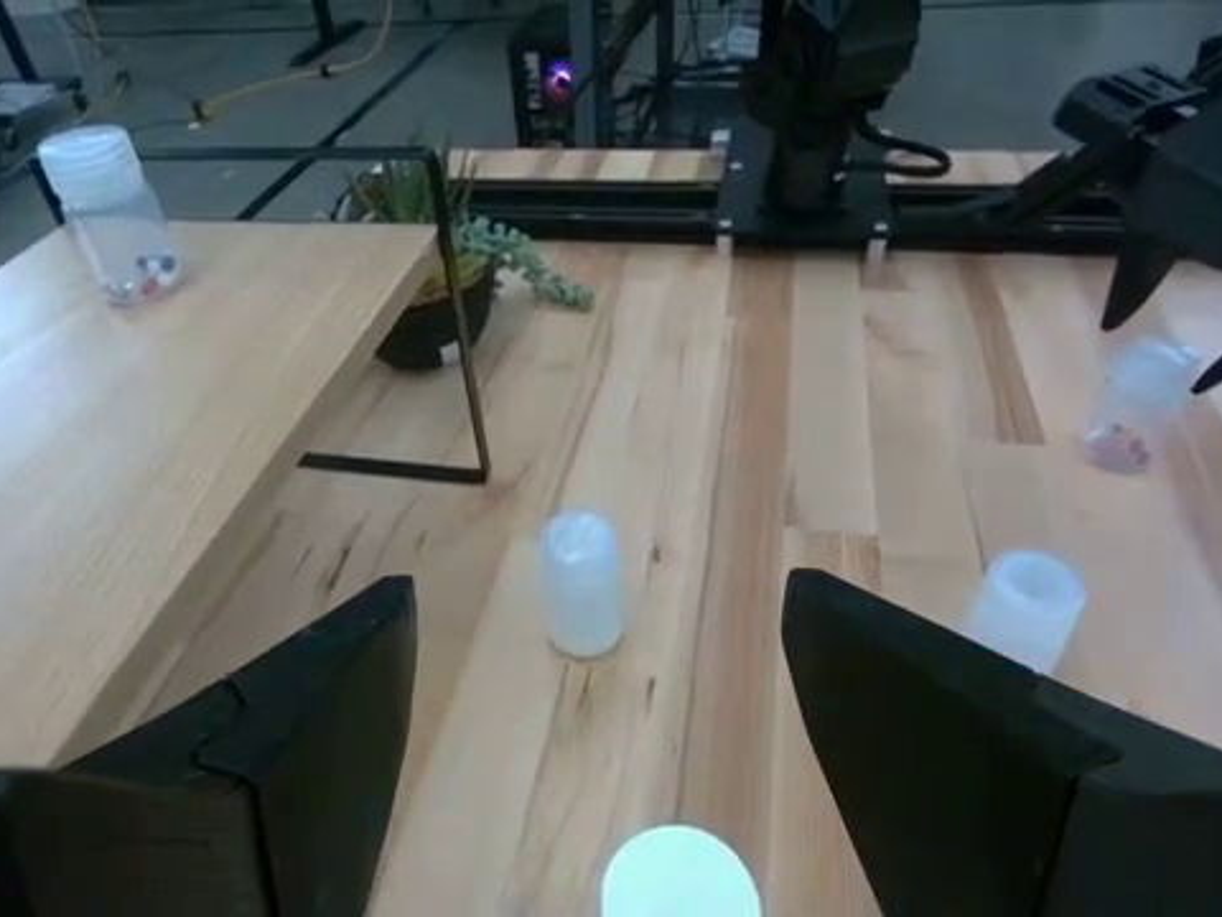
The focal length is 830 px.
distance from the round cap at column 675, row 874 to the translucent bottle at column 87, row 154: 0.312 m
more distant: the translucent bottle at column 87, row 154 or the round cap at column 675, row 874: the translucent bottle
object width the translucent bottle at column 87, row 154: 0.035 m
